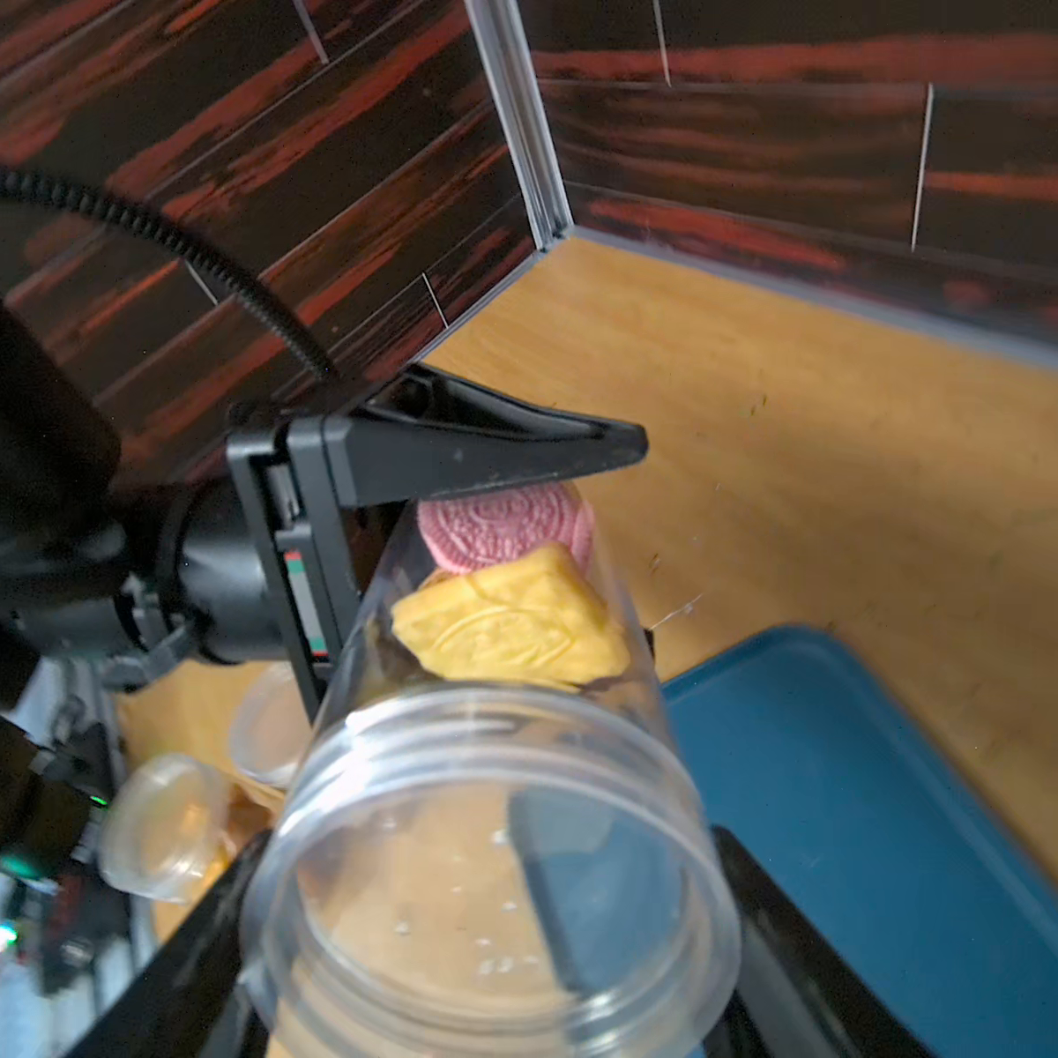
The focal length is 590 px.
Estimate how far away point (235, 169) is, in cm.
60.6
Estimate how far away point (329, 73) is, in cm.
61.4
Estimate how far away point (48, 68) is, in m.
0.502
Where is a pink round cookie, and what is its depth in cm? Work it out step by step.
Pixel: (481, 531)
Edges: (420, 530), (593, 525)
Apparent size = √((593 − 420)² + (530 − 525)²) = 173 px
Physical size ≈ 4.0 cm
Distance = focal length × physical size ÷ apparent size = 590 × 4.0 ÷ 173 = 13.6 cm
